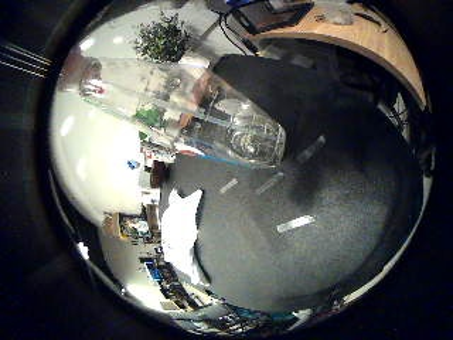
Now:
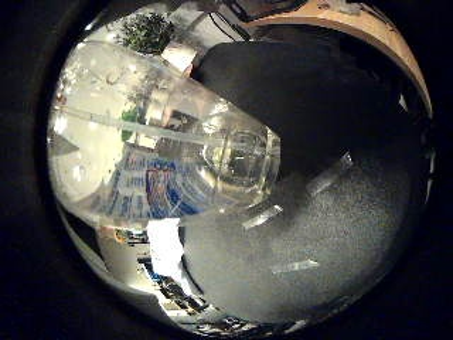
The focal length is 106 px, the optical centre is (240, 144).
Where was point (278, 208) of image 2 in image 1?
[281, 175]
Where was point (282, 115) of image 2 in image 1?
[281, 115]
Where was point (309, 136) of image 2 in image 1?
[298, 127]
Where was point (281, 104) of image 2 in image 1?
[280, 107]
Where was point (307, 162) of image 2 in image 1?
[297, 143]
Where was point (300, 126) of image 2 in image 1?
[293, 121]
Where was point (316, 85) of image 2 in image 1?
[304, 94]
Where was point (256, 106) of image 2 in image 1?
[264, 109]
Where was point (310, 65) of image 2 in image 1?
[301, 79]
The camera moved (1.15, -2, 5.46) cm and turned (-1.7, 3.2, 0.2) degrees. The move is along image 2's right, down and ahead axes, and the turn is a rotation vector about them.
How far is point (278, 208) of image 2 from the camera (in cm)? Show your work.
In image 1: (281, 175)
Lens distortion: too large to triangulate
Estimated depth ≈ 8.3 cm
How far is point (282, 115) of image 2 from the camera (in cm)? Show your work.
In image 1: (281, 115)
Lens distortion: small
Without the rotation = (281, 115) rotated by (1.7, -3.2, -0.2) degrees = (275, 112)
Parallax in x = 275 - 282 = -7 px, too small to triangulate
Estimated depth ≈ 10.1 cm
